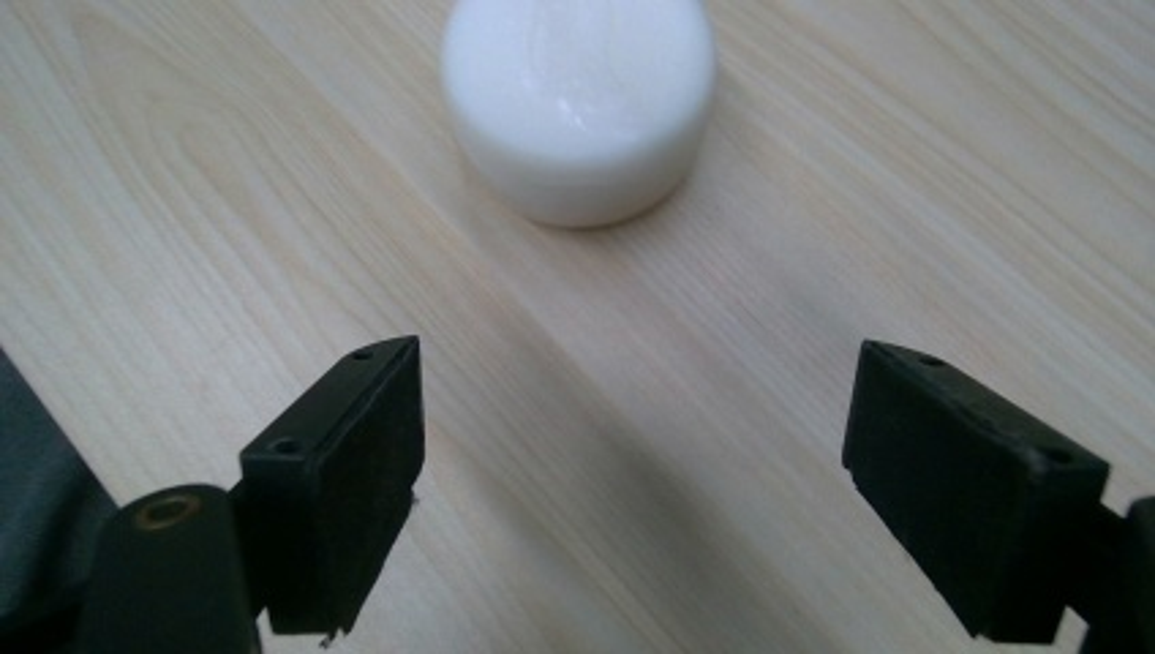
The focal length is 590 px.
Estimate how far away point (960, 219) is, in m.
0.160
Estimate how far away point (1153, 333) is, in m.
0.153
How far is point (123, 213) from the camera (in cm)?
16.2
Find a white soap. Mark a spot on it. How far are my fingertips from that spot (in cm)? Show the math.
Where the fingertips would meet: pixel (623, 361), depth ≈ 11.2 cm
White soap: pixel (576, 74), depth ≈ 12.8 cm
Ahead = object depth - fingertip depth = 12.8 - 11.2 = 1.6 cm
Right of the fingertips ≈ -0.9 cm
Down from the fingertips ≈ -6.1 cm
Total distance = sqrt(ahead^2 + right^2 + down^2) = sqrt(1.6^2 + (-0.9)^2 + (-6.1)^2) = 6.4 cm
